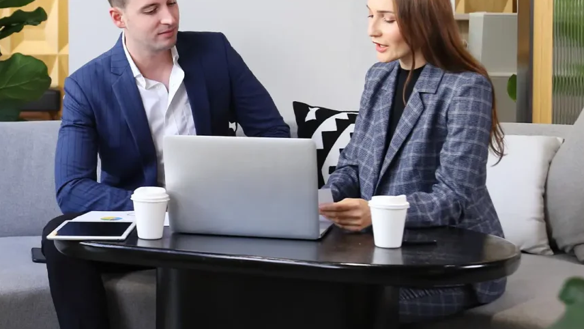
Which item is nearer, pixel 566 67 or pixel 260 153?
pixel 260 153

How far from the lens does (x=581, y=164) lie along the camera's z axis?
2899 mm

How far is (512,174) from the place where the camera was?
3003 millimetres

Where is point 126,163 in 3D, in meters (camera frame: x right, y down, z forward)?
(-0.45, 0.00, 2.78)

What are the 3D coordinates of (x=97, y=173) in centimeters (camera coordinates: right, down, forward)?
(-57, 2, 299)

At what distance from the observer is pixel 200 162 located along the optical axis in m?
1.96

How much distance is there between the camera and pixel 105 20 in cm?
351

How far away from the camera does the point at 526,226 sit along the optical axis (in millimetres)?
2946

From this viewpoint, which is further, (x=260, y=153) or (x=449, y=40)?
(x=449, y=40)

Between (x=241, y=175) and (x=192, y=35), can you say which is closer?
(x=241, y=175)

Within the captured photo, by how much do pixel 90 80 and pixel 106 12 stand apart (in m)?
0.82

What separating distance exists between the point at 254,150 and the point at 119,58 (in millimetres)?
1015

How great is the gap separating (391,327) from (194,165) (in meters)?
0.51

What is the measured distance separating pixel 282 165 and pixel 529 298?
85 cm

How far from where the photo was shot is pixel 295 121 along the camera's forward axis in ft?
11.4

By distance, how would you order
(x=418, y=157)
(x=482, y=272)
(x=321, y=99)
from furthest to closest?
(x=321, y=99) > (x=418, y=157) > (x=482, y=272)

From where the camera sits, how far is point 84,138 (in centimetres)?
273

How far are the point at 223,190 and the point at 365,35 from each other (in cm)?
169

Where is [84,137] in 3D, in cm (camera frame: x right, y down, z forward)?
(-55, -7, 273)

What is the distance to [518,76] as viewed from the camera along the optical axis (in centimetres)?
350

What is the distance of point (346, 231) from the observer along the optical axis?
83.7 inches

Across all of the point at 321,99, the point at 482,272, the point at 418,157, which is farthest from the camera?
the point at 321,99

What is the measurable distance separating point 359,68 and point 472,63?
4.03 feet
